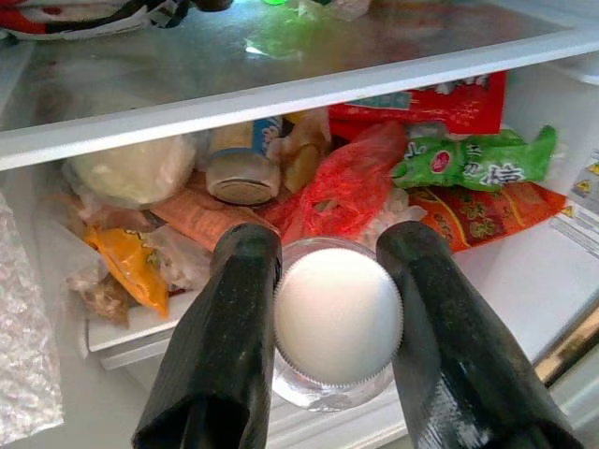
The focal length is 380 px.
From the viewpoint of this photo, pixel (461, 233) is 41.8 cm away.
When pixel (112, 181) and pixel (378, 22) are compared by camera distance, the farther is pixel (378, 22).
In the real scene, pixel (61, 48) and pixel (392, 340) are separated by 43.3 cm, point to point.
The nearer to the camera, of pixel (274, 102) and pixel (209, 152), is pixel (274, 102).
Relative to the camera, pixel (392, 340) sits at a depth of 7.7 cm.
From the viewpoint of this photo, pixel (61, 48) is 36.6 cm away.
